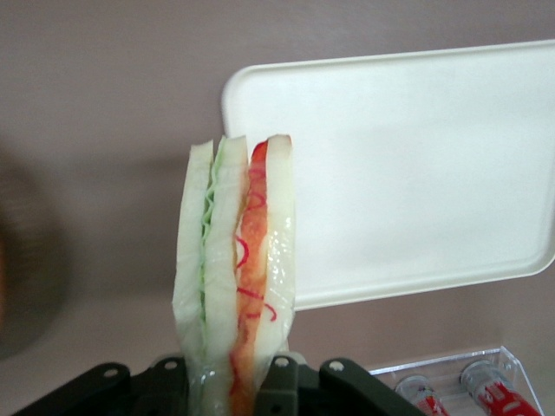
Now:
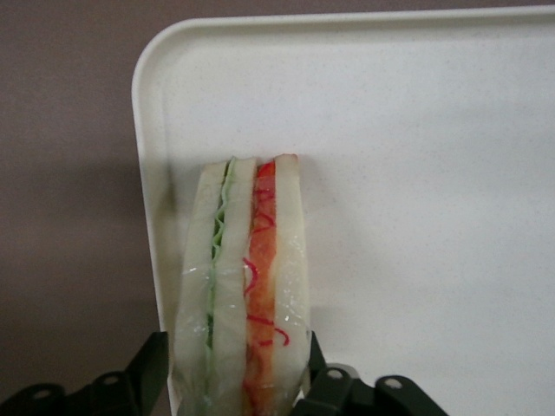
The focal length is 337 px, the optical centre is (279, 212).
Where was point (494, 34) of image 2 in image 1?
[396, 63]
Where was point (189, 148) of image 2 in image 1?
[249, 130]
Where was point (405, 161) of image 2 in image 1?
[359, 128]
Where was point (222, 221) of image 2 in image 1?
moved
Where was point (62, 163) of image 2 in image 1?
[178, 143]
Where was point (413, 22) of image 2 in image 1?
[358, 59]
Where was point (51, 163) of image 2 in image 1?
[171, 144]
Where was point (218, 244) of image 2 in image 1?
moved
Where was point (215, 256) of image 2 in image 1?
moved
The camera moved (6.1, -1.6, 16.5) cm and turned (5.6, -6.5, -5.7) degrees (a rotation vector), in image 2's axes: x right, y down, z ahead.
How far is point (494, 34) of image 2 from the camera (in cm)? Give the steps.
In image 1: (396, 63)
Lens distortion: small
With the camera's turn undone = (396, 63) rotated by (-5.6, 6.5, 5.7) degrees = (449, 109)
Parallax in y = 109 - 34 = 75 px
Pixels from centre = 109 - 212 = -103 px
Depth = (focal length * move down - pixels from centre * move ahead) / parallax = (337 * (-1.6) - (-103) * 16.5) / 75 = (-539.2 - (-1699.5)) / 75 = 1160.3 / 75 = 15.5 cm
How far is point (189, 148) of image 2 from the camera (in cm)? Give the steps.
In image 1: (249, 130)
Lens distortion: small
With the camera's turn undone = (249, 130) rotated by (-5.6, 6.5, 5.7) degrees = (294, 164)
Parallax in x = 294 - 189 = 105 px
Pixels from centre = 294 - 279 = 15 px
Depth = (focal length * move right - pixels from centre * move ahead) / parallax = (337 * 6.1 - 15 * 16.5) / 105 = (2055.7 - 247.5) / 105 = 1808.2 / 105 = 17.2 cm
